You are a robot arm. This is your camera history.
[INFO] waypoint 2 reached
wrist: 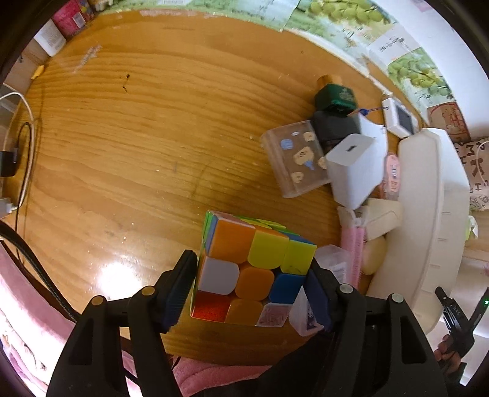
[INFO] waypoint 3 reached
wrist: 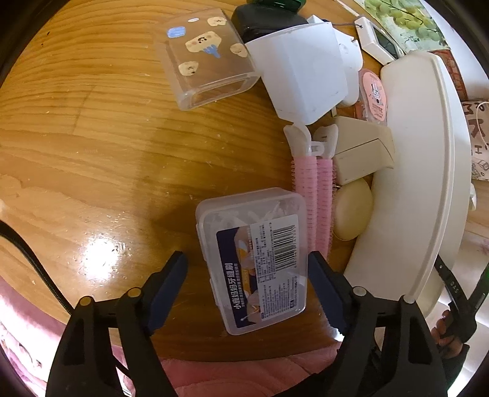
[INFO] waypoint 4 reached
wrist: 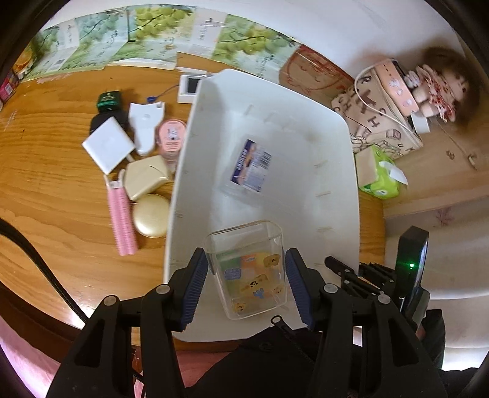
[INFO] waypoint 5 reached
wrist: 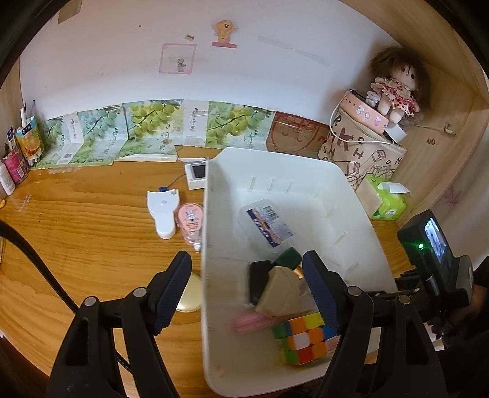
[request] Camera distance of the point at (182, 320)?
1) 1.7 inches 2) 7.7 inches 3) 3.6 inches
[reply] 2
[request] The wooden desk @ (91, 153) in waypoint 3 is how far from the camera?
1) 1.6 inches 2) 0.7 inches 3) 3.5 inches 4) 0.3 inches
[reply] 3
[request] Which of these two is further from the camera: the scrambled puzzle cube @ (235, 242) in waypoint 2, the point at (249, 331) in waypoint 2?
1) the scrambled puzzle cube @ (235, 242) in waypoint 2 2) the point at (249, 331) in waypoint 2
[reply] 2
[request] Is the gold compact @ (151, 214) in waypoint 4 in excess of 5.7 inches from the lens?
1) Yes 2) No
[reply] 1
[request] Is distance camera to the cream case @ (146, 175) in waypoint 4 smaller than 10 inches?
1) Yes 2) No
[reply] 1
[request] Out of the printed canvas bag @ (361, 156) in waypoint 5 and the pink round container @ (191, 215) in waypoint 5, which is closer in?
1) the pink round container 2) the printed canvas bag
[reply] 1
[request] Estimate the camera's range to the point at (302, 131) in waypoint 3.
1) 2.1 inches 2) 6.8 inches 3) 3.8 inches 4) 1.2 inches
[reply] 3
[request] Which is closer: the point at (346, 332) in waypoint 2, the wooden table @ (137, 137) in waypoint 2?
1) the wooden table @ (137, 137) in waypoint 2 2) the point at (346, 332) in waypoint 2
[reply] 2
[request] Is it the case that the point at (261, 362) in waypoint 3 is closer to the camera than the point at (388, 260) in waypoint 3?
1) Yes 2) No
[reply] 2
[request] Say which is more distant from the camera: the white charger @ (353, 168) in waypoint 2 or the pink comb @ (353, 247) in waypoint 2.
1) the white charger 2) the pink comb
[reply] 2
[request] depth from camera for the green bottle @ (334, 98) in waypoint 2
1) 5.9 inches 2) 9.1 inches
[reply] 1
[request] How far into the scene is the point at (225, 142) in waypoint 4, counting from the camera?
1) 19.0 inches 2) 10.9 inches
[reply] 2
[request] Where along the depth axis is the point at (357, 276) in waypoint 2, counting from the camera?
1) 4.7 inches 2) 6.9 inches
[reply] 2
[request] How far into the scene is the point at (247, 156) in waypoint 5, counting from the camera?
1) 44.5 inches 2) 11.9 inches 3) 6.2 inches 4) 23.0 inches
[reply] 2
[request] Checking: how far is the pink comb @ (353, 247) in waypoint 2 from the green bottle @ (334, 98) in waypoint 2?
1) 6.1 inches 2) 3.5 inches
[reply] 1
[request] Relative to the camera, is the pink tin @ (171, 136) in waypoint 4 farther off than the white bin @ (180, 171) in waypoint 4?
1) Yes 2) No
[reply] 1
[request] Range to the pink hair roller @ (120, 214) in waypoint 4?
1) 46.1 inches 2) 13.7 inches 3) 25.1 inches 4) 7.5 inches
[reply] 4
